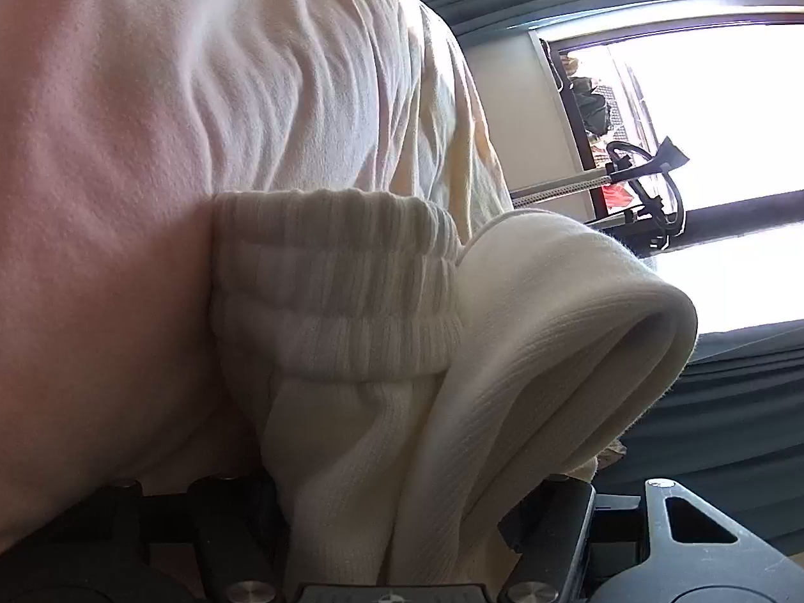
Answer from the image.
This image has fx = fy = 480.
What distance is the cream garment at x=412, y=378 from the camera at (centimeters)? 8.4 cm
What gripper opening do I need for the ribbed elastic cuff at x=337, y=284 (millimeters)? 32 mm
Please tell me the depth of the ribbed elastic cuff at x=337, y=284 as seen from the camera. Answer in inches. 3.2 in
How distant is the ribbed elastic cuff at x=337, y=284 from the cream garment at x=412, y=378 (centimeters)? 2.1 cm
